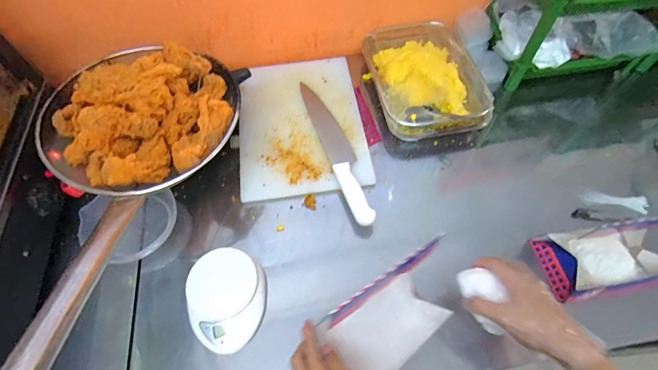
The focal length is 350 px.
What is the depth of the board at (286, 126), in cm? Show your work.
Edges: (304, 61), (304, 195)
Physical size across the view ≈ 27.9 cm
Size in the image = 195 − 61 = 134 px
Depth = focal length × physical size / size in the image = 350 × 27.9 / 134 = 72.9 cm
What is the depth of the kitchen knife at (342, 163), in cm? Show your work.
Edges: (306, 84), (367, 227)
Physical size across the view ≈ 30.3 cm
Size in the image = √((367 − 306)² + (227 − 84)²) = 155 px
Depth = focal length × physical size / size in the image = 350 × 30.3 / 155 = 68.4 cm
